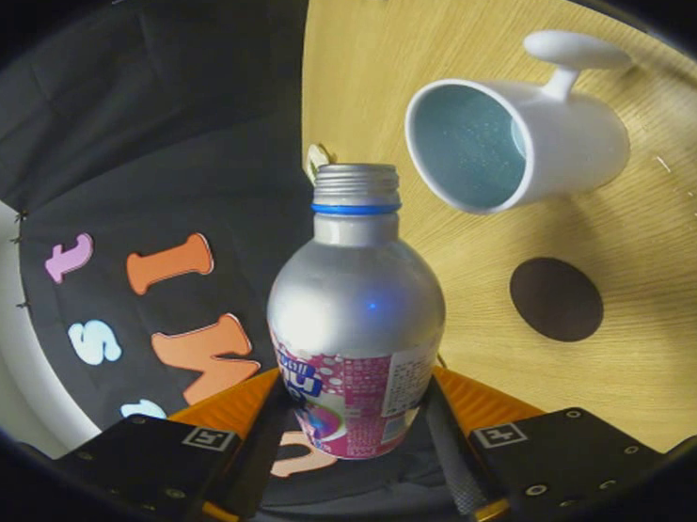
Looking at the picture, what's the actual width of the silver bottle? I need it in inches. -> 2.3
In this picture, how far from the camera is the white cup? I need it in inches. -> 3.0
